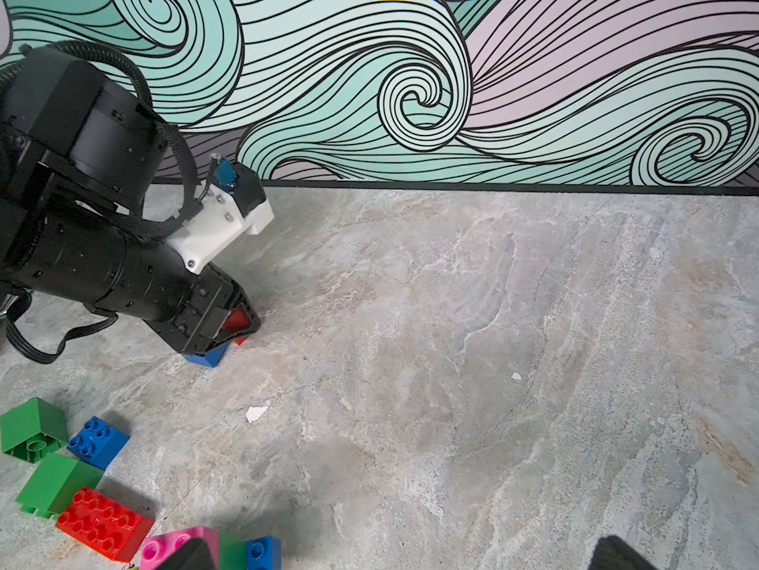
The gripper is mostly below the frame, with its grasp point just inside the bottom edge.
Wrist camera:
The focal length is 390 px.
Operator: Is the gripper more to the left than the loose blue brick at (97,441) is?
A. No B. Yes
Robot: A
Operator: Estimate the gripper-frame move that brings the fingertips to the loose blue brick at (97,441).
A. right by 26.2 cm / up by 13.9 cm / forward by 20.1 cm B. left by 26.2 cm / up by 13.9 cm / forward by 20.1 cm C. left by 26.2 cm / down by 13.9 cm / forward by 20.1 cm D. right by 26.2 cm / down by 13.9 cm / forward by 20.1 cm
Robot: C
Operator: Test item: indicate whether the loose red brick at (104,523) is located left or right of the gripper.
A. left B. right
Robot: A
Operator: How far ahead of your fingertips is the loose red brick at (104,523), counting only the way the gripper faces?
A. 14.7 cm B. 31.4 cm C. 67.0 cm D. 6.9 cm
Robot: A
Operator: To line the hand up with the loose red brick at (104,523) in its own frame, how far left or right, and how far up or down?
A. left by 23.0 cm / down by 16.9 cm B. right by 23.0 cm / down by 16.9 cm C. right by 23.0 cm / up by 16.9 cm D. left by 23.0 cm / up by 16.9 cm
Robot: A
